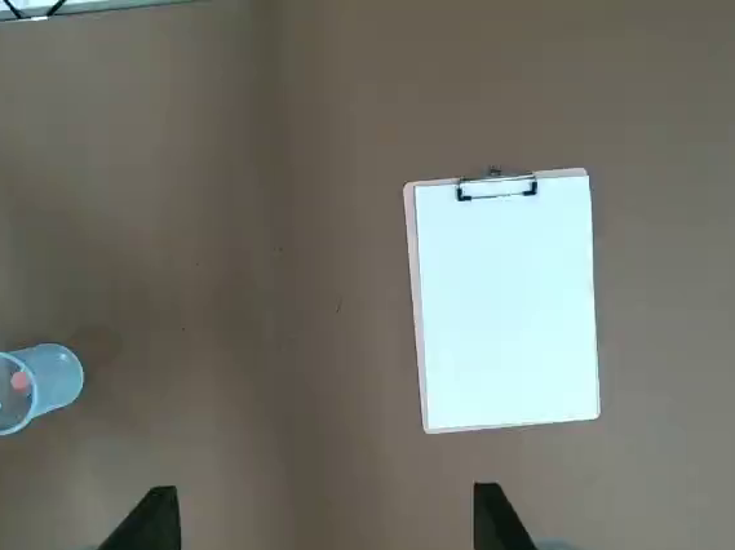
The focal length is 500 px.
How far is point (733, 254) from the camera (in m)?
0.610
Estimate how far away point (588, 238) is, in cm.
61.0
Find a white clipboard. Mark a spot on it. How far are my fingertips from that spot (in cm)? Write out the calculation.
Where the fingertips would meet: at (330, 487), depth: about 15.6 cm
White clipboard: at (505, 301), depth: about 61.5 cm
Forward = object depth - fingertip depth = 61.5 - 15.6 = 45.9 cm
Right of the fingertips: about 19.0 cm
Down from the fingertips: about -6.8 cm
Total distance = sqrt(forward^2 + right^2 + down^2) = sqrt(45.9^2 + 19.0^2 + (-6.8)^2) = 50.1 cm
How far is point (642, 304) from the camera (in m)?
0.615
